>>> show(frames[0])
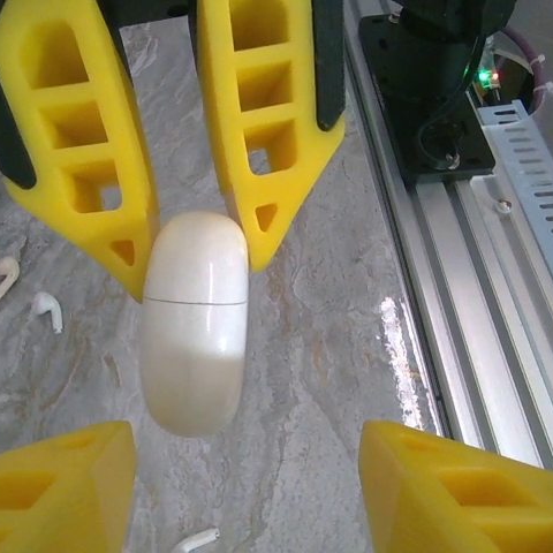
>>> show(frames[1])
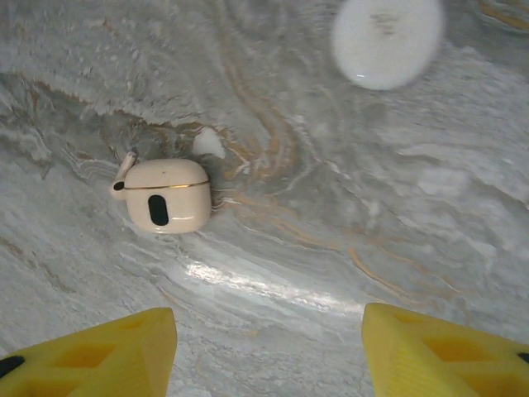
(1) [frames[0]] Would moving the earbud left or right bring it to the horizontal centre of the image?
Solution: right
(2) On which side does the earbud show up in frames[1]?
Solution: left
